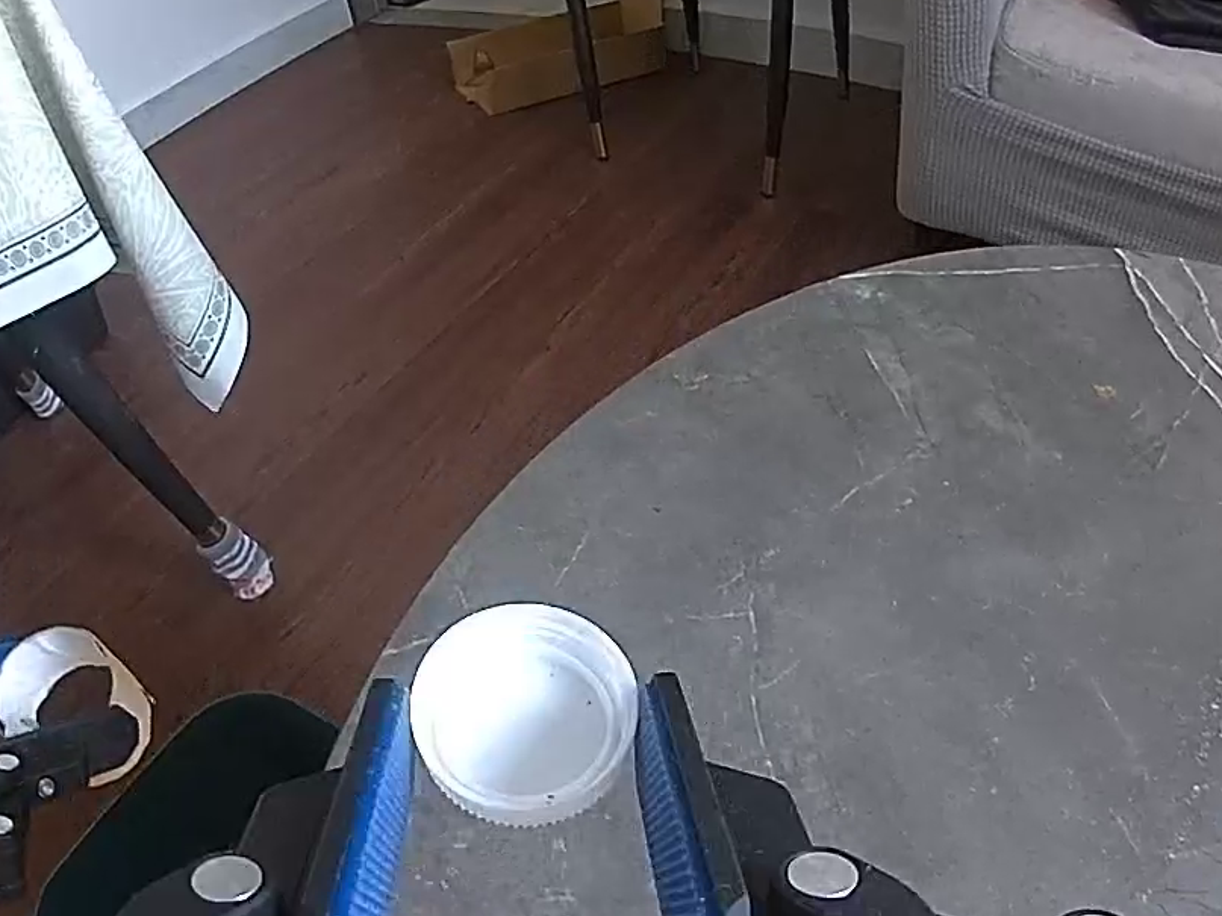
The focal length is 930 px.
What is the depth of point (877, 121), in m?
1.443
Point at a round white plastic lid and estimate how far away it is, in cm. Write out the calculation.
Pixel: (526, 727)
Edges: (524, 603), (524, 827)
Apparent size = 827 - 603 = 224 px
Physical size ≈ 3.1 cm
Depth = focal length × physical size / apparent size = 930 × 3.1 / 224 = 12.9 cm
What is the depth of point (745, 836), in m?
0.085
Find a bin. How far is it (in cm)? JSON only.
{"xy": [193, 803], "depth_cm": 51.4}
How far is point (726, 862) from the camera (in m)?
0.080
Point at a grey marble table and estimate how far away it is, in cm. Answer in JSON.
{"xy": [1131, 651], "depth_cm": 19.5}
